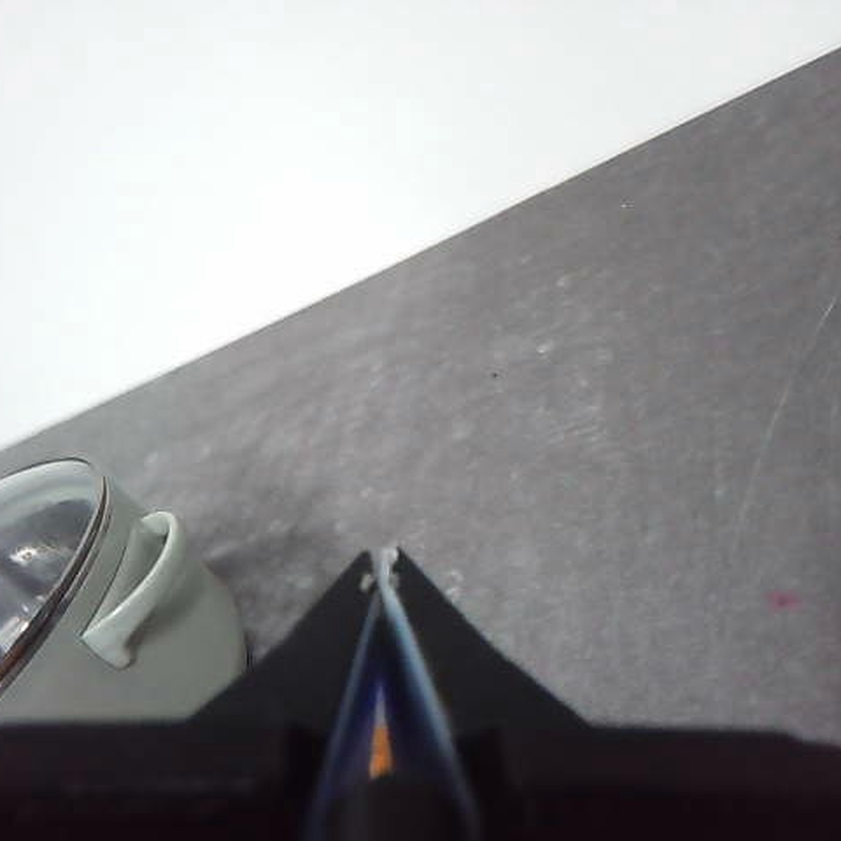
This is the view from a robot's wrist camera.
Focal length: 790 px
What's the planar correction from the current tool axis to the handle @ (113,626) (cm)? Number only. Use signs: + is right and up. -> -11.2, -12.9
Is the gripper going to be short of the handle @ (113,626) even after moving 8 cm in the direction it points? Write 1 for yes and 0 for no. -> 1
